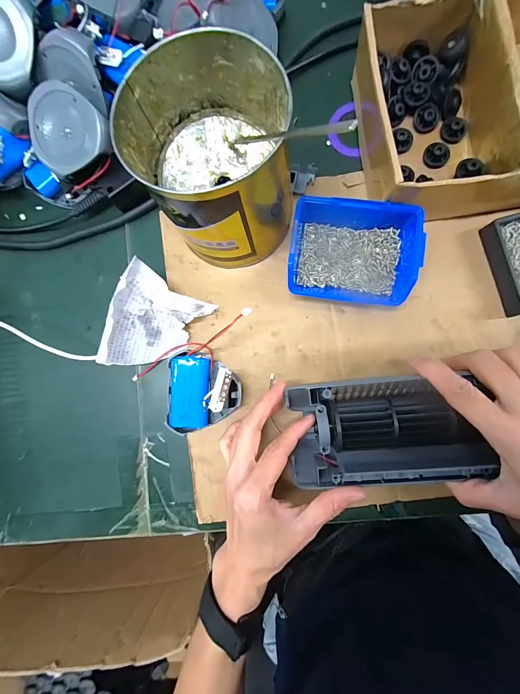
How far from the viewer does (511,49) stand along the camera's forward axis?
9.25 inches

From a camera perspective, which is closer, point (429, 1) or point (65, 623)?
point (429, 1)

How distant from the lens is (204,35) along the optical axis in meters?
0.21

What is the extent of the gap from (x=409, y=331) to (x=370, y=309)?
42 mm

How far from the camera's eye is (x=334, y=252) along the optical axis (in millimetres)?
297

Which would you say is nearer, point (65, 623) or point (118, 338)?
point (118, 338)

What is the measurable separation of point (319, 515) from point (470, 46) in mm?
430

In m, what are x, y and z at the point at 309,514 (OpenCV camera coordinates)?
(0.039, 0.132, 0.240)

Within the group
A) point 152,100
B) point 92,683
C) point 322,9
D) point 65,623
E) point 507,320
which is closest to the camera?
point 152,100

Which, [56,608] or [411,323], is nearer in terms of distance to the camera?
[411,323]

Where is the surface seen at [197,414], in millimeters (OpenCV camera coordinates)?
(-59, 64, 289)

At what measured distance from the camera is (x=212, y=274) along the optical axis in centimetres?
32.1

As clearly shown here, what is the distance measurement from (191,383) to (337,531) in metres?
0.24

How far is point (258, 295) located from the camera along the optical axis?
12.38 inches

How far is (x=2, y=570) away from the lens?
0.68 m

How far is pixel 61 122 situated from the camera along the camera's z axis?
0.29 meters

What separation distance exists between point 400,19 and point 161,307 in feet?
1.09

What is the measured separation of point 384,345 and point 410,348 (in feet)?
0.08

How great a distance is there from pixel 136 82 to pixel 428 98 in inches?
10.47

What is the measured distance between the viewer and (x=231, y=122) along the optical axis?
271mm

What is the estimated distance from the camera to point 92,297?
0.34m

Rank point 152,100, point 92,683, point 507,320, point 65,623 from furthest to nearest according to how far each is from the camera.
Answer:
1. point 92,683
2. point 65,623
3. point 507,320
4. point 152,100

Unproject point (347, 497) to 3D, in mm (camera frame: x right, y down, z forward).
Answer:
(68, 116, 235)
